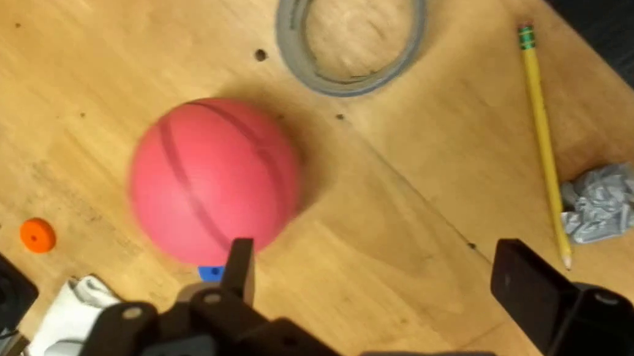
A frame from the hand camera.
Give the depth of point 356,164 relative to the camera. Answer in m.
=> around 0.361 metres
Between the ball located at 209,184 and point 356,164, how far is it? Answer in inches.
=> around 5.2 inches
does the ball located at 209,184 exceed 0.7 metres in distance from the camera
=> no
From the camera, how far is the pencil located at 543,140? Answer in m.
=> around 0.317 metres
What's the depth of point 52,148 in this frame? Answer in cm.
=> around 42.5 centimetres
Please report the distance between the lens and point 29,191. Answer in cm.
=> around 45.1 centimetres
